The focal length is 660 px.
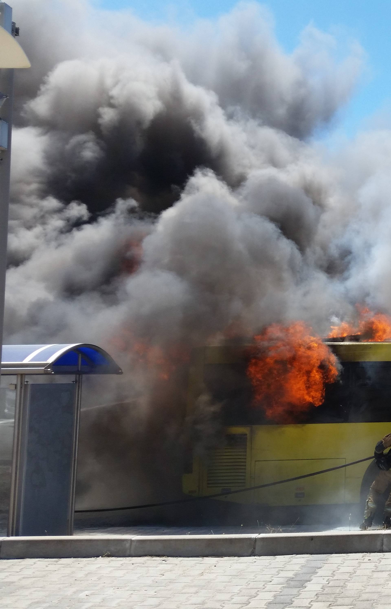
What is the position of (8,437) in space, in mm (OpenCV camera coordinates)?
(-1674, 1191, 5941)

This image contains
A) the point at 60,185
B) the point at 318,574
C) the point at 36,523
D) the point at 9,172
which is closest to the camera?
the point at 9,172

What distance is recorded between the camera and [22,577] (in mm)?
4734

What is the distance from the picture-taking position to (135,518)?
788 centimetres

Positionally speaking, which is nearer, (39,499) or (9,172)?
(9,172)

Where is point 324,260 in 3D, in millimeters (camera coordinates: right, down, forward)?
(3925, -1345, 20141)

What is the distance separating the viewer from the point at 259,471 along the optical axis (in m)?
7.42

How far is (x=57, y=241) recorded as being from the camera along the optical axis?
53.4ft

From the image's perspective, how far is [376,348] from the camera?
7645mm

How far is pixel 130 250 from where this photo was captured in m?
15.6

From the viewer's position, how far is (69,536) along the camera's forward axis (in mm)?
5328

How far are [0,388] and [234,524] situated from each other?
3163 millimetres

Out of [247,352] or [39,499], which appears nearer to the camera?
[39,499]

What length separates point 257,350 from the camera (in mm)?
8023

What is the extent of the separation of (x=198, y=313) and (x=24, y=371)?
4201 mm

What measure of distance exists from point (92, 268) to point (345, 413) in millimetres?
9162

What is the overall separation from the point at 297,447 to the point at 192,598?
139 inches

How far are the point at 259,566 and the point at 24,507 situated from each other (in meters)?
2.23

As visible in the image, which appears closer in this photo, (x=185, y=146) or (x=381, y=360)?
(x=381, y=360)

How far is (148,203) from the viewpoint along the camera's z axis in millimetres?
18000

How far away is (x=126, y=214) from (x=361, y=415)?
35.9 ft

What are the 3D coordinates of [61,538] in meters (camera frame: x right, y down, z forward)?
(-1.07, 1.86, 5.28)

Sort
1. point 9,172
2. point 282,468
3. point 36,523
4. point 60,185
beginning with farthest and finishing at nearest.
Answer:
1. point 60,185
2. point 282,468
3. point 36,523
4. point 9,172
